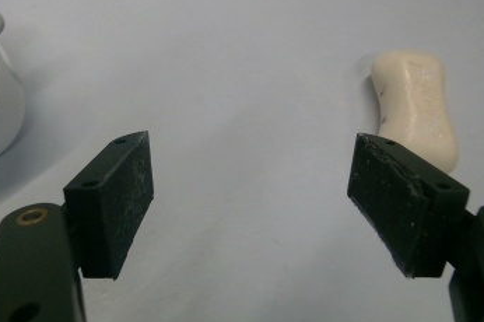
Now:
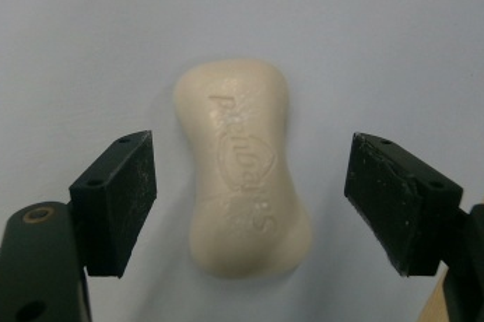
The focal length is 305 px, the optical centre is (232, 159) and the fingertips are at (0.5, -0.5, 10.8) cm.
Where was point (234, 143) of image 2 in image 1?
[421, 88]
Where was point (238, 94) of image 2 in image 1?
[425, 64]
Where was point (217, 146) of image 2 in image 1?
[411, 87]
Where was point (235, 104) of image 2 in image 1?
[422, 69]
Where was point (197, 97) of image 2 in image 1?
[399, 61]
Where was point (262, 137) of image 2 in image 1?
[437, 90]
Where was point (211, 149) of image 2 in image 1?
[407, 88]
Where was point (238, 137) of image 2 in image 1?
[424, 86]
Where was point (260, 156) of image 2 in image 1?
[436, 98]
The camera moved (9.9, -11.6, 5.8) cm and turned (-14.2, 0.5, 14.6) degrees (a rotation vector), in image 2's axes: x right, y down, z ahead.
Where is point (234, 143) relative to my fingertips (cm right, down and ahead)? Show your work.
Match in image 1: (421, 88)
Lens distortion: small
With the camera's turn undone = (421, 88) rotated by (14.2, -0.5, -14.6) degrees = (402, -50)
Parallax in y = -50 - 143 = -193 px
Pixels from centre = -50 - 159 = -209 px
Depth = (focal length × move down - pixels from centre × move ahead) / parallax = (305 × (-11.6) - (-209) × 5.8) / (-193) = (-3538 - (-1212.2)) / (-193) = -2325.8 / (-193) = 12.1 cm
Right of the camera = (x - centre x) × depth / focal length = (234 - 232) × 12.1 / 305 = 0.1 cm
Down from the camera = (y - centre y) × depth / focal length = (143 - 159) × 12.1 / 305 = -0.6 cm
Offset = (right, down, depth) - fingertips = (0.1, -0.6, 12.1) - (0.5, -0.5, 10.8) = (-0.4, -0.1, 1.3) cm
Is that point where the fingertips would close? maybe
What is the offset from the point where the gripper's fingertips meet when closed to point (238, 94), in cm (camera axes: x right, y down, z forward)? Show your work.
Match in image 1: (425, 64)
Lens distortion: small
With the camera's turn undone = (425, 64) rotated by (14.2, -0.5, -14.6) degrees = (404, -81)
Parallax in y = -81 - 94 = -175 px
Pixels from centre = -81 - 159 = -240 px
Depth = (focal length × move down - pixels from centre × move ahead) / parallax = (305 × (-11.6) - (-240) × 5.8) / (-175) = (-3538 - (-1392)) / (-175) = -2146 / (-175) = 12.3 cm
Right of the camera = (x - centre x) × depth / focal length = (238 - 232) × 12.3 / 305 = 0.2 cm
Down from the camera = (y - centre y) × depth / focal length = (94 - 159) × 12.3 / 305 = -2.6 cm
Offset = (right, down, depth) - fingertips = (0.2, -2.6, 12.3) - (0.5, -0.5, 10.8) = (-0.3, -2.1, 1.5) cm
Is that point where the fingertips would close? no
